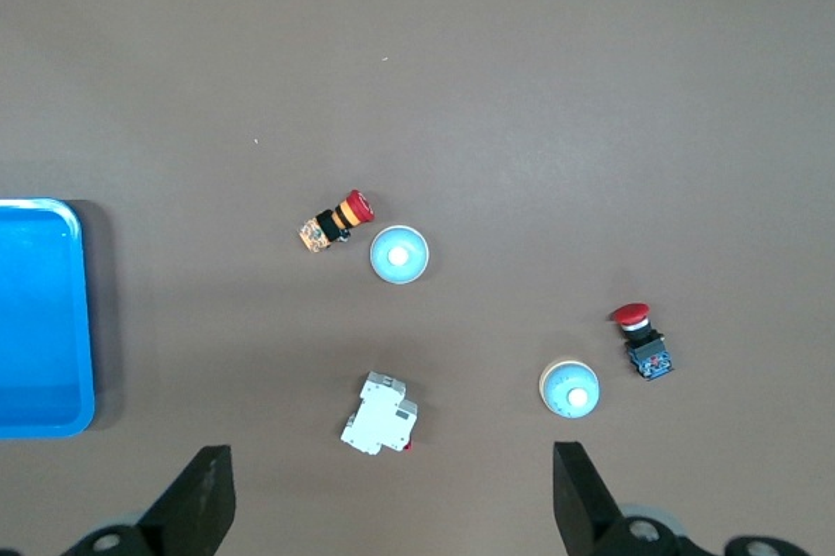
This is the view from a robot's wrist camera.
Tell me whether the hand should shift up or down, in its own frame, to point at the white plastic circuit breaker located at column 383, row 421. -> Down
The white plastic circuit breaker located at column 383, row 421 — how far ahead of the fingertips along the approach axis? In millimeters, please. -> Around 406 mm
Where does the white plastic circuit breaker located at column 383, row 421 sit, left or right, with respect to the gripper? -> Left
